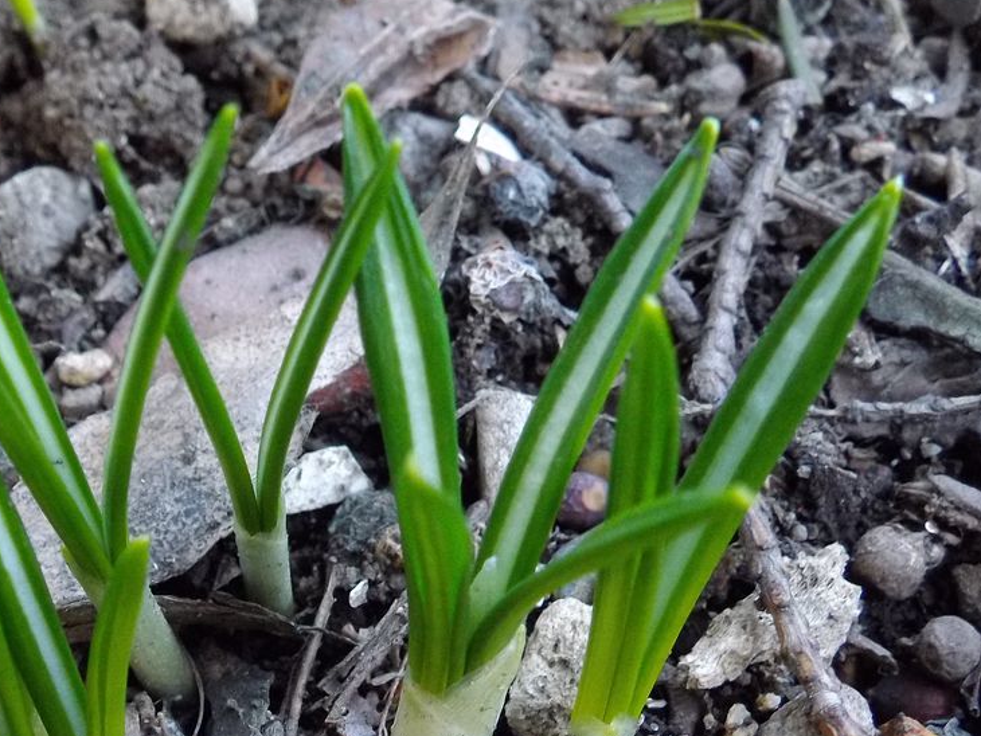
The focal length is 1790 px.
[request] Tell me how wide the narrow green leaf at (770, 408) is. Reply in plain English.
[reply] To grasp the narrow green leaf at (770, 408), the gripper must open about 7 mm.
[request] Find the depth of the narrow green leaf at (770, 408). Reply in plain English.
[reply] The camera depth at the narrow green leaf at (770, 408) is 179 mm.
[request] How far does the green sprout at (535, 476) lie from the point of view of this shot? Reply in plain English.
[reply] The camera is separated from the green sprout at (535, 476) by 188 mm.
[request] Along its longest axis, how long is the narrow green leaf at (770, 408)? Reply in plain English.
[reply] End to end, the narrow green leaf at (770, 408) spans about 58 mm.
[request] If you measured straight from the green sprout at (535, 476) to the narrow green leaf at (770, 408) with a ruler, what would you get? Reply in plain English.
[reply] The distance from the green sprout at (535, 476) to the narrow green leaf at (770, 408) is 25 mm.
